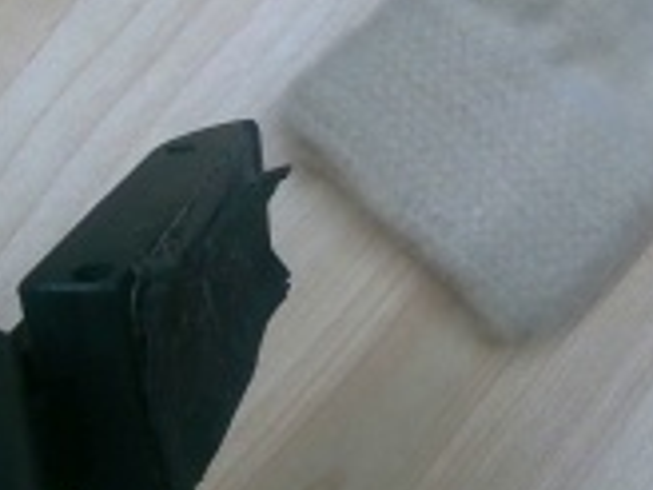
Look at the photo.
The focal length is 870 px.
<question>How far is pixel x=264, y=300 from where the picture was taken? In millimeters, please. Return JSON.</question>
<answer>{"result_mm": 103}</answer>
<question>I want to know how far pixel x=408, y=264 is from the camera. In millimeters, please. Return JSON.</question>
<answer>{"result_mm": 194}</answer>
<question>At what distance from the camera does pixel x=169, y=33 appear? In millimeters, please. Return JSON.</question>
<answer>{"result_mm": 211}</answer>
